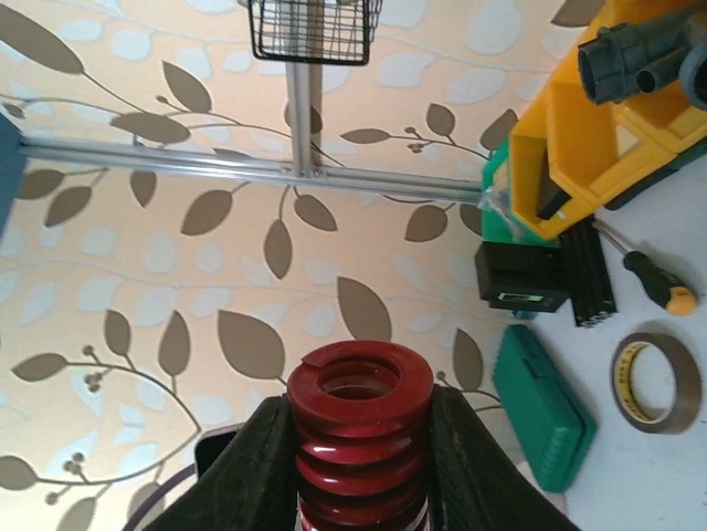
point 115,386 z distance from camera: 27 inches
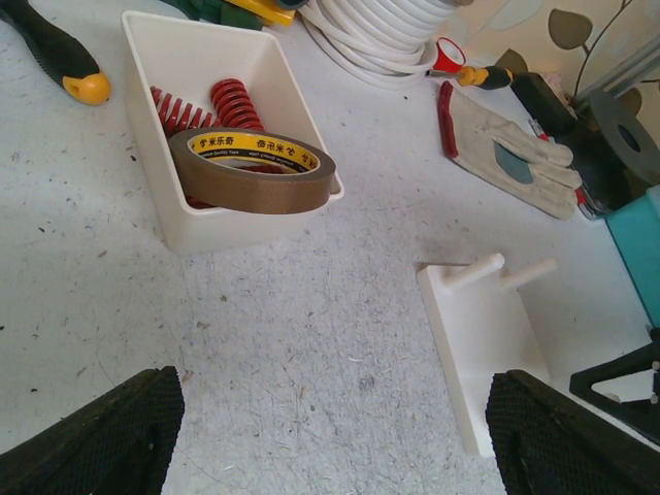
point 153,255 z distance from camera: 10 inches
